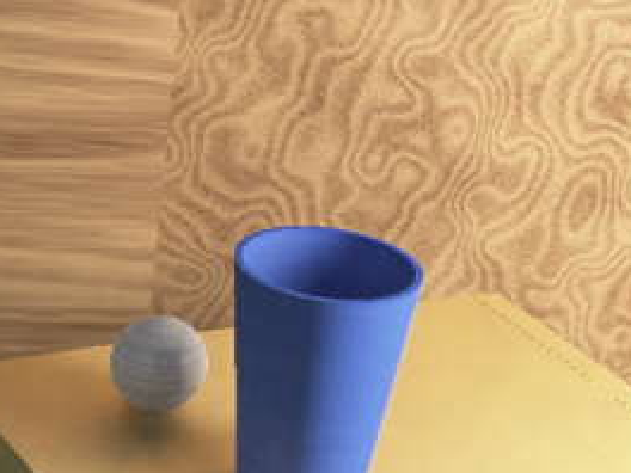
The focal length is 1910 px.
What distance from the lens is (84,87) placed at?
3.350 feet

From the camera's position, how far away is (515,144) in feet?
3.462

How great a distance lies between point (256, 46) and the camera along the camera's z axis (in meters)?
1.032

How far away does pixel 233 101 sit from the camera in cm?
104.4

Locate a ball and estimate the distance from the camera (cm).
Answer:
(158, 364), 78.1 cm

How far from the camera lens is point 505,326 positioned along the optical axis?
3.041 feet
